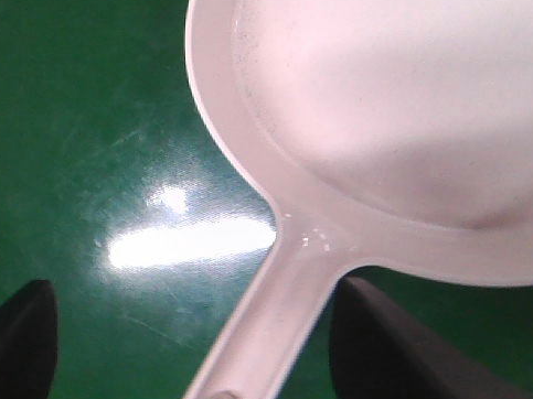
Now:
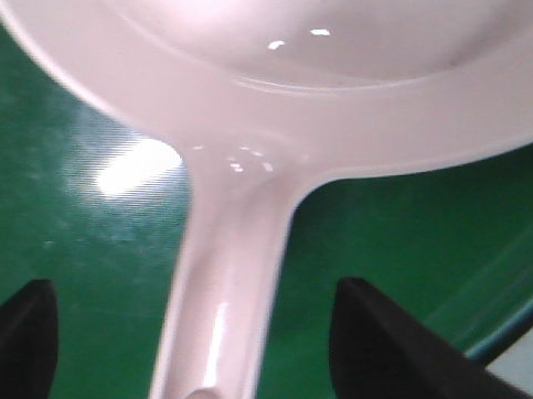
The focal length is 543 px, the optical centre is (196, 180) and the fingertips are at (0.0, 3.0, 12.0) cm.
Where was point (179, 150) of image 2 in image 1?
[278, 214]
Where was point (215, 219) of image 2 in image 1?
[283, 269]
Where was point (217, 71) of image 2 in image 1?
[311, 177]
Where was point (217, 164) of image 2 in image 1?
[294, 234]
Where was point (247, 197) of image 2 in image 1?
[310, 263]
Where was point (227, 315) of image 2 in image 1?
[266, 343]
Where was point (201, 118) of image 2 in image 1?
[295, 201]
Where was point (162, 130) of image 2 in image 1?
[270, 195]
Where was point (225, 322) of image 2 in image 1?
[262, 347]
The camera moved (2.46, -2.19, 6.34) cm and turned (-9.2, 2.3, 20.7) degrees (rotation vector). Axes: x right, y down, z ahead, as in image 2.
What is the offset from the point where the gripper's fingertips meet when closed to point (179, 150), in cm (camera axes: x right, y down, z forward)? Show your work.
Same point in image 1: (278, 214)
Lens distortion: small
Without the rotation = (278, 214) rotated by (9.2, -2.3, -20.7) degrees = (248, 101)
Shift in x = 248 − 179 = 69 px
Pixels from centre = 248 − 196 = 52 px
Depth = (focal length × move right − pixels from centre × move ahead) / shift = (543 × 2.46 − 52 × 6.34) / 69 = (1335.78 − 329.68) / 69 = 1006.1 / 69 = 14.6 cm
Right of the camera = (x − centre x) × depth / focal length = (179 − 196) × 14.6 / 543 = -0.5 cm
Down from the camera = (y − centre y) × depth / focal length = (150 − 180) × 14.6 / 543 = -0.8 cm
From the fingertips = (right, down, depth) − fingertips = (-0.5, -0.8, 14.6) − (0.0, 3.0, 12.0) = (-0.5, -3.8, 2.6) cm
Between the fingers? no
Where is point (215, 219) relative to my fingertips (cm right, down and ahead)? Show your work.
Same point in image 1: (283, 269)
Lens distortion: small
Without the rotation = (283, 269) rotated by (9.2, -2.3, -20.7) degrees = (270, 151)
Shift in y = 151 − 219 = -68 px
Pixels from centre = 151 − 180 = -29 px
Depth = (focal length × move down − pixels from centre × move ahead) / shift = (543 × (-2.19) − (-29) × 6.34) / (-68) = (-1189.17 − (-183.86)) / (-68) = -1005.31 / (-68) = 14.8 cm
Right of the camera = (x − centre x) × depth / focal length = (215 − 196) × 14.8 / 543 = 0.5 cm
Down from the camera = (y − centre y) × depth / focal length = (219 − 180) × 14.8 / 543 = 1.1 cm
From the fingertips = (right, down, depth) − fingertips = (0.5, 1.1, 14.8) − (0.0, 3.0, 12.0) = (0.5, -1.9, 2.8) cm
Between the fingers? no
